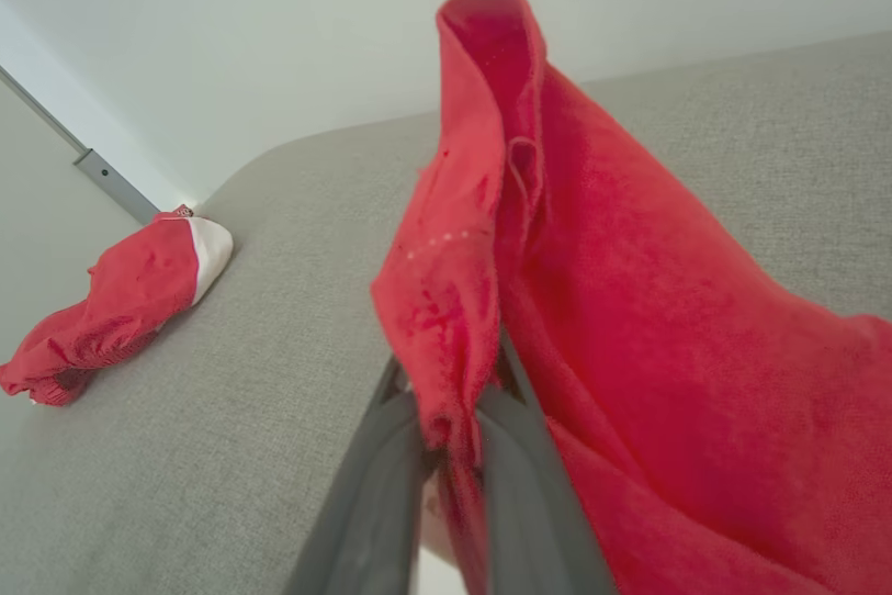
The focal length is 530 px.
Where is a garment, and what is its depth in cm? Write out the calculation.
Position in the image: (153, 273)
Edge pixels: (13, 394), (214, 222)
Apparent span = sqrt((214 - 13)**2 + (394 - 222)**2) = 265 px
Physical span ~ 19.6 cm
Depth = focal length * physical span / apparent span = 530 * 19.6 / 265 = 39.2 cm
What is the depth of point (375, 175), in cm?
41.5
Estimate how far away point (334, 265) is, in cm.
34.4
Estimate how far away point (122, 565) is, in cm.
27.7
